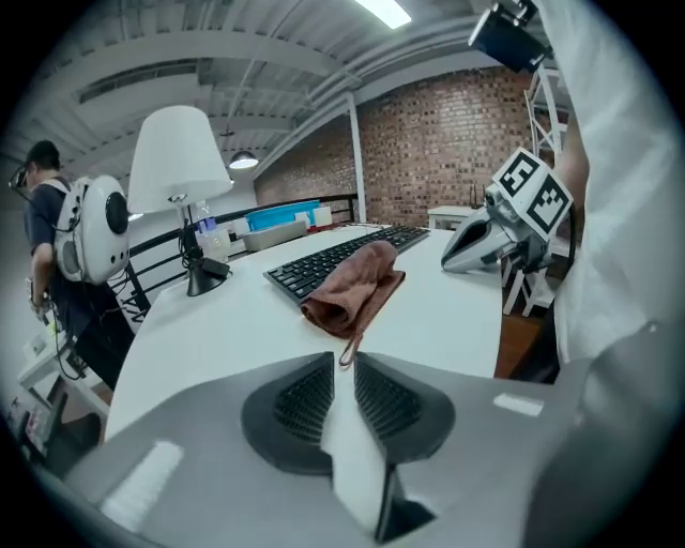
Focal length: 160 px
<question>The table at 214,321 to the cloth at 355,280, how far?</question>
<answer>7.8 inches</answer>
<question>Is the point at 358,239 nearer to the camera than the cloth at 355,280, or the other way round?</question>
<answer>The cloth at 355,280</answer>
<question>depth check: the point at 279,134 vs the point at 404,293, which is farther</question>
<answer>The point at 279,134</answer>
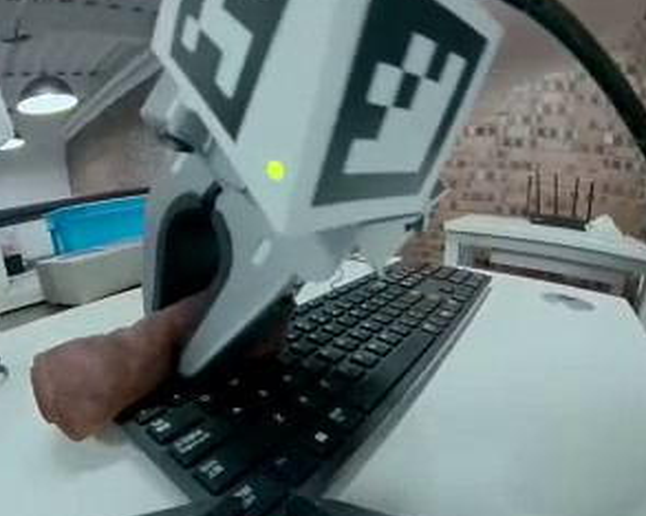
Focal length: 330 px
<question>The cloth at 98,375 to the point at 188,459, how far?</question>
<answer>2.3 inches</answer>
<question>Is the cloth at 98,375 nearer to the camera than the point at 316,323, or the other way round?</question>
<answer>The cloth at 98,375</answer>
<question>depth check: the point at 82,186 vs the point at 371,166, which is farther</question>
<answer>The point at 82,186</answer>
